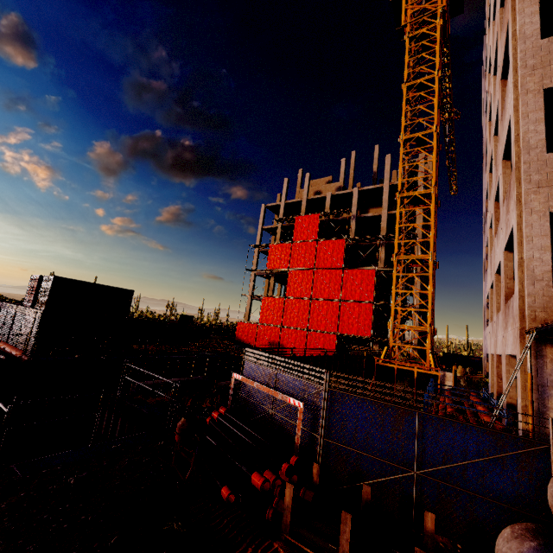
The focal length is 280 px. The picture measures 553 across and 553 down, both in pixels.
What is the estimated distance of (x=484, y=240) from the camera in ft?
76.6

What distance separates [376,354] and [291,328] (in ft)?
43.5

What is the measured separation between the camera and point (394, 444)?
5.73 m

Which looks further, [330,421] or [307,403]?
[307,403]

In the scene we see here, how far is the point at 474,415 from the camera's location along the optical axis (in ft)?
34.2

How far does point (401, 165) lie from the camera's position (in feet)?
71.6

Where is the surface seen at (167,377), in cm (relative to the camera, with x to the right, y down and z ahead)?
(-889, 819, 2248)

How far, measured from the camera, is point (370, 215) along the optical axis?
119 feet

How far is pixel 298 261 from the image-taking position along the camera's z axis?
3831 cm

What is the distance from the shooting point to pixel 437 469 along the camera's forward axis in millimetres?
5203

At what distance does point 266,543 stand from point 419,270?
31.7 metres

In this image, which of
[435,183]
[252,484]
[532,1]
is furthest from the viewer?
[435,183]

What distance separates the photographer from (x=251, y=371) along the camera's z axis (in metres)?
9.43

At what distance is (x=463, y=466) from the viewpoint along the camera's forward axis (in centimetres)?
506

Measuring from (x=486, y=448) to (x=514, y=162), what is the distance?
8349 mm

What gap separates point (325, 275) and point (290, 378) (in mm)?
28468

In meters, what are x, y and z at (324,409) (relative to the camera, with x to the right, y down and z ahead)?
(1.15, 3.19, 6.64)

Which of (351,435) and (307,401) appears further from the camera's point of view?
(307,401)

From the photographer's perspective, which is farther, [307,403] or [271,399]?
[271,399]

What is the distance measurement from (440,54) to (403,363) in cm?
2655

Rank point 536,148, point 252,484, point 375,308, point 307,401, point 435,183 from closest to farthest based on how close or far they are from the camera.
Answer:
1. point 252,484
2. point 307,401
3. point 536,148
4. point 435,183
5. point 375,308

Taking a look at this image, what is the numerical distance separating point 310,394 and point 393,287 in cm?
1529

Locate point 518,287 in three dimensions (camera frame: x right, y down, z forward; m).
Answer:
(6.84, 0.31, 7.83)
